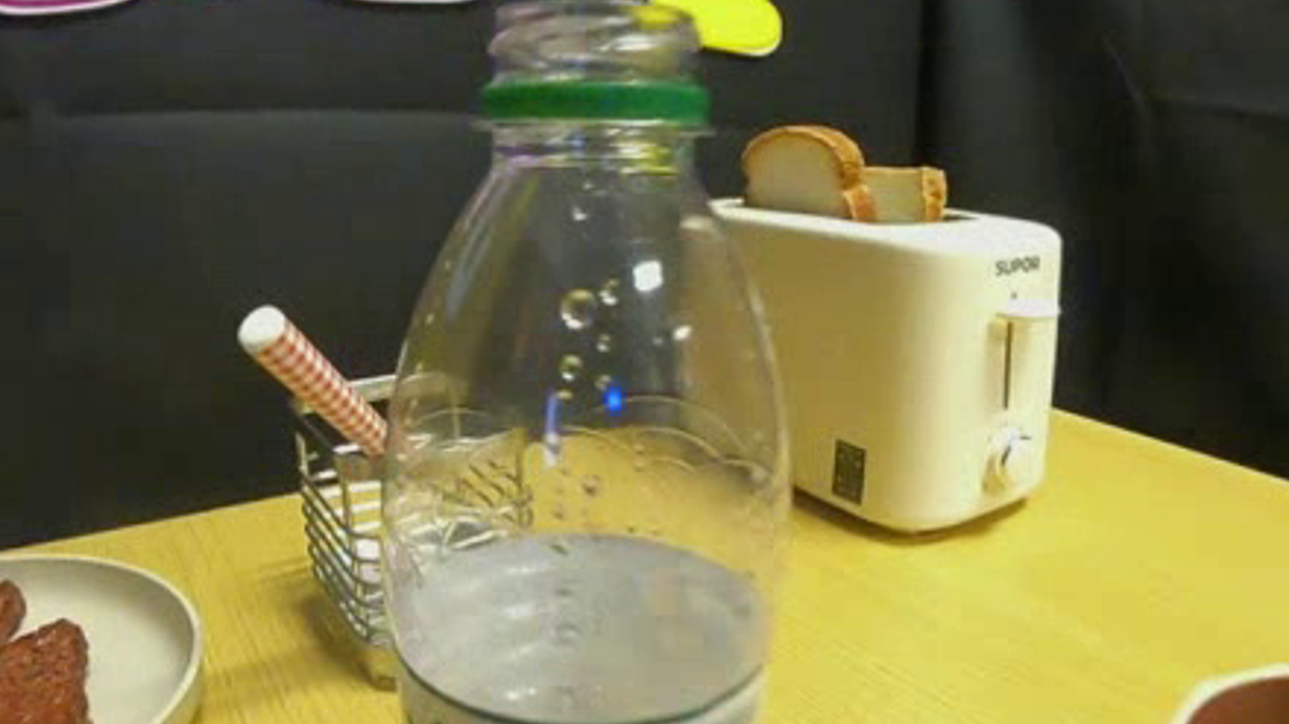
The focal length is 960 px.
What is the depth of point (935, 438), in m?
0.430
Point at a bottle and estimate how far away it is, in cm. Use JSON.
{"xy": [578, 482], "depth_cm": 12.3}
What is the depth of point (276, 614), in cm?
38.4
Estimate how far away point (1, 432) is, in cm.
45.8
